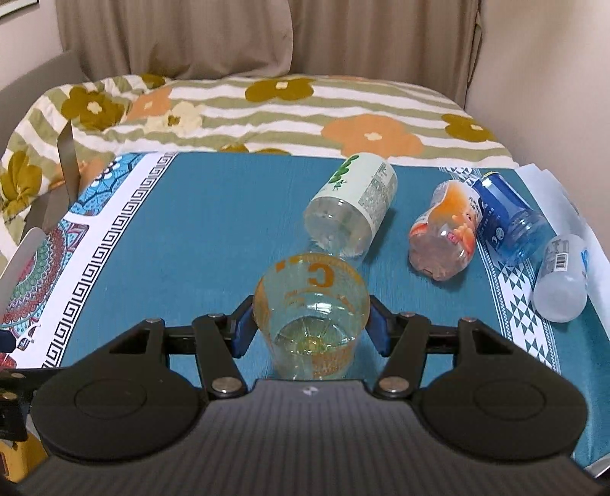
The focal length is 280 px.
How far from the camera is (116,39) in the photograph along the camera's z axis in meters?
1.031

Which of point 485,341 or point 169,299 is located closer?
point 485,341

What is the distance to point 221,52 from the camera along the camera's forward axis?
1.106 metres

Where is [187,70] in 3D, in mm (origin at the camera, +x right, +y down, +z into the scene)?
(-660, -910, 1238)

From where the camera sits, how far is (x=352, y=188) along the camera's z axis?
222mm

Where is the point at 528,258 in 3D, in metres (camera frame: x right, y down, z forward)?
(0.245, 0.021, 0.249)

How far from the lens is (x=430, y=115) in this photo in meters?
0.829

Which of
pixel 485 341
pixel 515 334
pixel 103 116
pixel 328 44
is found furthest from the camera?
pixel 328 44

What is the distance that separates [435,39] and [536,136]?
2.086ft

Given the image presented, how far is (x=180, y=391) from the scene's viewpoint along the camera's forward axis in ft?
0.167

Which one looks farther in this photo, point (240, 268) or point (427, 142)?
point (427, 142)

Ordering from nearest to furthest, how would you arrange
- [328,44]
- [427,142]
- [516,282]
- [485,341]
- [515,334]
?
1. [485,341]
2. [515,334]
3. [516,282]
4. [427,142]
5. [328,44]

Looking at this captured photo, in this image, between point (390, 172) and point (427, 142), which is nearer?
point (390, 172)

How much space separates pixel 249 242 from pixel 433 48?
4.146ft

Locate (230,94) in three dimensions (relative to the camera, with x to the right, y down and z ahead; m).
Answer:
(-0.297, -0.537, 0.933)

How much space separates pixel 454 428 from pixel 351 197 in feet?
0.620

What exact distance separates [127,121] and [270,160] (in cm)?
94.0

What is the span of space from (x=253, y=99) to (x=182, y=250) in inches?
32.01

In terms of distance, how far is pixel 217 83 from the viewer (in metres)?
1.014

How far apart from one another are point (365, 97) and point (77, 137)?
42.13 inches

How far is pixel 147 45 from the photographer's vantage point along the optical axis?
109.8cm

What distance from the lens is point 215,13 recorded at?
95.4cm

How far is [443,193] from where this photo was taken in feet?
0.801
